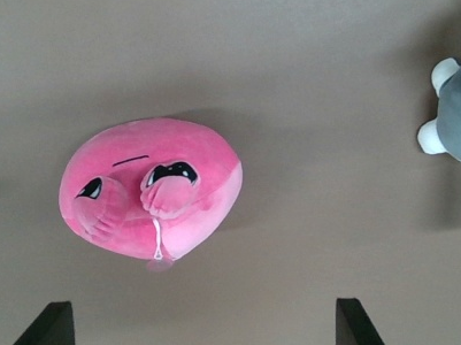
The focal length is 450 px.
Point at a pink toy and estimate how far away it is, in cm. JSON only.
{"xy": [146, 190], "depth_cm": 35.8}
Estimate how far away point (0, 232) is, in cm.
56.5
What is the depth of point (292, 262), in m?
0.577
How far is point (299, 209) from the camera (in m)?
0.559
